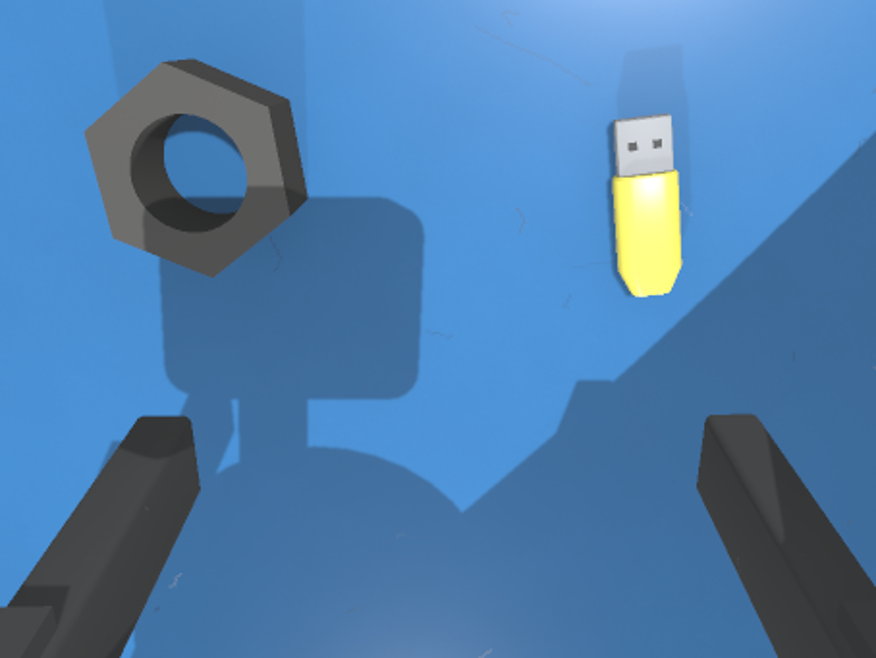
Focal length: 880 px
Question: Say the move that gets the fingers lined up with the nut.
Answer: left: 2.6 inches, up: 1.2 inches

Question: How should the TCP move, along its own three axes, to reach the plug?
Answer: right: 1.7 inches, up: 0.9 inches, forward: 2.6 inches

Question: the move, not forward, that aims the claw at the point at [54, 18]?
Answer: left: 3.3 inches, up: 2.4 inches

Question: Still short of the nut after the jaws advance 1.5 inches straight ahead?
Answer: yes

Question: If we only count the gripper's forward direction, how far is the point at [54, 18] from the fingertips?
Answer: 3.2 inches

